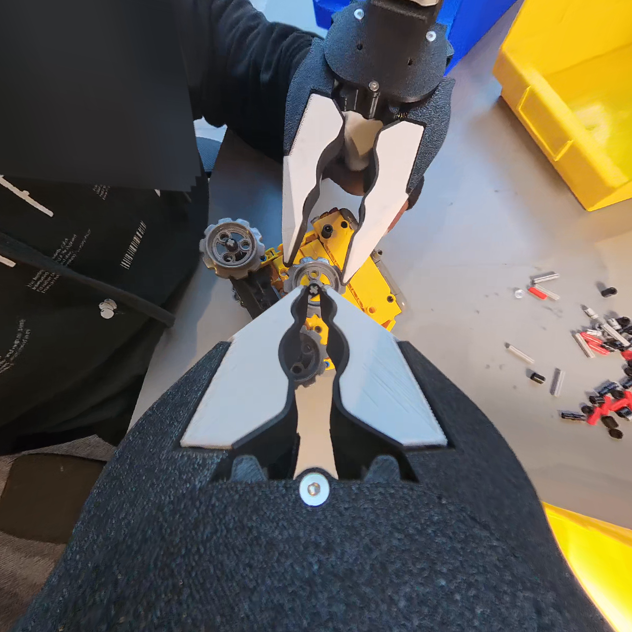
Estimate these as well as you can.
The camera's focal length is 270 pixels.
which one closer to camera, point [593, 432] or point [495, 117]? Format: JSON
Answer:
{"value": "point [593, 432]"}
Next: depth of point [252, 356] minus depth of point [419, 573]. (Unit: centimeters) Format: JSON
Answer:
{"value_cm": 4.7}
Point [455, 436]: less than 3.2 cm from camera? Format: JSON
Answer:
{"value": false}
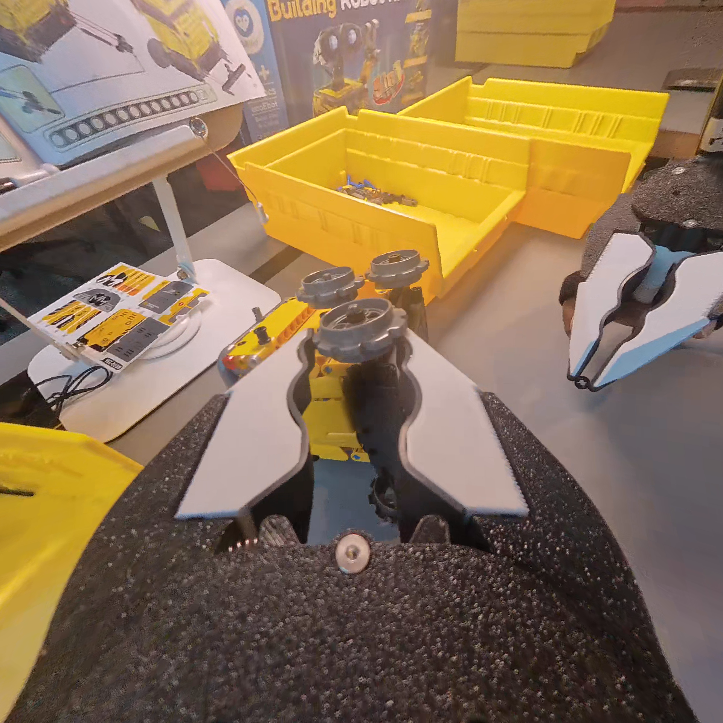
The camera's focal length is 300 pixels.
which one closer to camera, point [391, 119] or point [75, 164]? Format: JSON
Answer:
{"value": "point [75, 164]"}
Next: depth of point [671, 75] minus depth of point [448, 258]. (Unit: centimeters) Format: JSON
Answer:
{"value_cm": 24.6}
Point [8, 25]: less than 31 cm from camera? Format: JSON
Answer:
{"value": true}
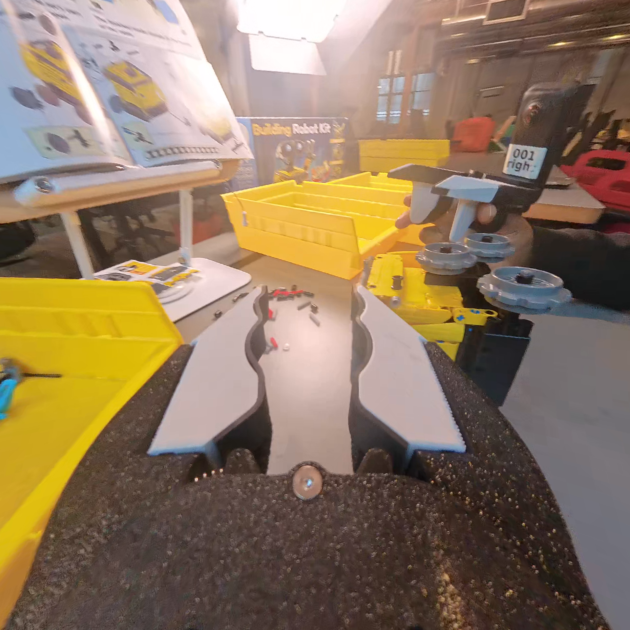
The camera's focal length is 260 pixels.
which one closer to camera, point [405, 623] or point [121, 328]? Format: JSON
Answer:
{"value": "point [405, 623]"}
Next: depth of point [220, 60] minus depth of point [288, 528]. (Unit: centimeters) Format: JSON
Answer:
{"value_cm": 49.0}
Point [549, 52]: less than 200 cm from camera? Format: JSON
Answer:
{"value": false}
